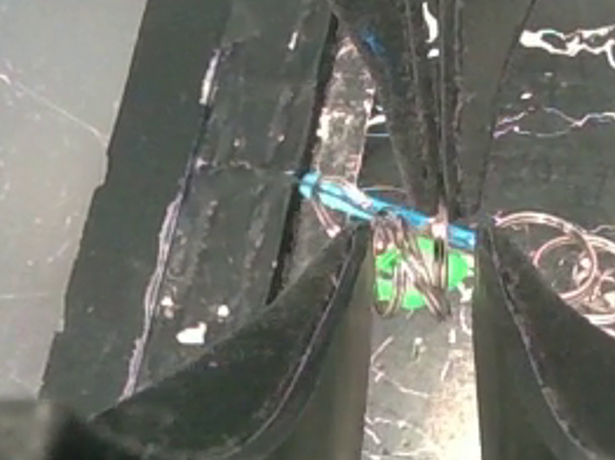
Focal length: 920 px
### Which is farther away in this picture, pixel (238,22) or pixel (400,80)?
pixel (238,22)

### Which is farther away in this picture, pixel (611,376) or pixel (289,212)?
pixel (289,212)

### Need depth of pixel (31,252) from the camera.
544 mm

### how far away is pixel (15,249) from the camera in this shot
550 mm

